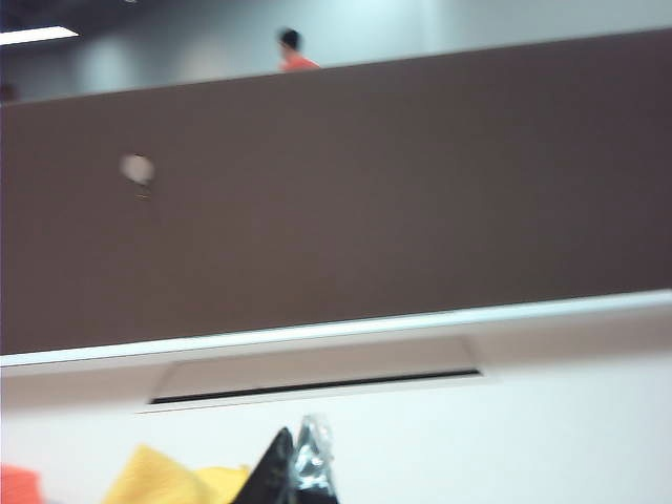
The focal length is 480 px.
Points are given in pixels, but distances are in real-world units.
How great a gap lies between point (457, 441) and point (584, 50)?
0.455 metres

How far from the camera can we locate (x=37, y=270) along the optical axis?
62.6 centimetres

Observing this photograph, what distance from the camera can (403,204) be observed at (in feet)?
1.976

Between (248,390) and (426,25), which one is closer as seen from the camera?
(248,390)

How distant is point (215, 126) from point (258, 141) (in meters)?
0.054

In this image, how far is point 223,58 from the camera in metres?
4.493

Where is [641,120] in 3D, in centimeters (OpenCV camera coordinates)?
(35.8, -15.6, 57.4)

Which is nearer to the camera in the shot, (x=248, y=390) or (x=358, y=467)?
(x=358, y=467)

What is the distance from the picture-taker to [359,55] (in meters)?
4.266

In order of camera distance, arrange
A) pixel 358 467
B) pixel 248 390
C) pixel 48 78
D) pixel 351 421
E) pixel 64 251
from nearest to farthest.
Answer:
pixel 358 467, pixel 351 421, pixel 248 390, pixel 64 251, pixel 48 78

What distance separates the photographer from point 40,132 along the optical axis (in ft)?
1.895

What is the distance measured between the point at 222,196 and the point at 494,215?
344 mm

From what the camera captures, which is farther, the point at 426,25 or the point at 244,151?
the point at 426,25

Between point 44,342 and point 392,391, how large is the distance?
0.483 m

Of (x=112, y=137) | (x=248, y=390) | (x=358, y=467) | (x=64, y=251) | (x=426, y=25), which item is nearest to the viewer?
(x=358, y=467)

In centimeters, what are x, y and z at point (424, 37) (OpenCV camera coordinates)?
(66.9, -172.6, 388.4)

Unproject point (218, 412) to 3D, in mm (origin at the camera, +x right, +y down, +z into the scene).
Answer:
(-130, 171, 507)

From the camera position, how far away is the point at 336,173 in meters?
0.592

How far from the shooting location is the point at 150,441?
1.541ft

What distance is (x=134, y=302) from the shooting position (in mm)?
639

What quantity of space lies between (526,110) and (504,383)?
12.50 inches

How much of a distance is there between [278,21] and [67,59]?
2234 mm

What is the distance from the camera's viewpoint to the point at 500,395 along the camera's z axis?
1.587 feet
